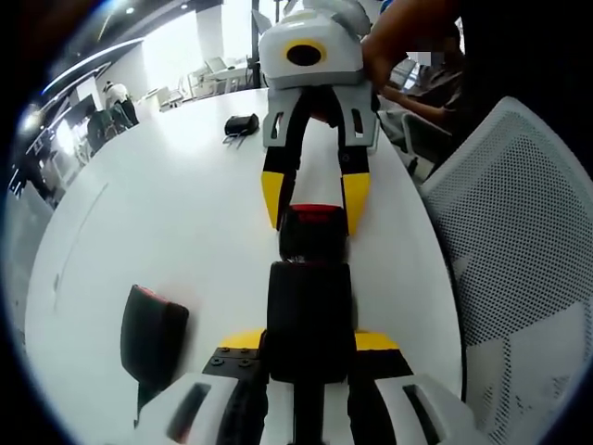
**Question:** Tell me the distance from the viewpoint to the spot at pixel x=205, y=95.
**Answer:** Roughly 274.6 cm

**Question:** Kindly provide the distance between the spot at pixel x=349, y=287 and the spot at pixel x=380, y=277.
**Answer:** Roughly 5.1 cm

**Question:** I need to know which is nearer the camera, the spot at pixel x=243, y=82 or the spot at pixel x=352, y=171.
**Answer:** The spot at pixel x=352, y=171

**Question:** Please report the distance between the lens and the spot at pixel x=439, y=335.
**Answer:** Roughly 11.3 cm

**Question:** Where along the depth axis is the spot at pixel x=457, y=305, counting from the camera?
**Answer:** Roughly 14.1 cm

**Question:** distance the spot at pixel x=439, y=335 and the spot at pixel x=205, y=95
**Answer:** Roughly 447.2 cm

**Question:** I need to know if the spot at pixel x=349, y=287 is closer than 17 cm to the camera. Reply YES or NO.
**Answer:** YES

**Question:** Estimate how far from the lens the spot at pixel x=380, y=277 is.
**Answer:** Roughly 14.2 cm

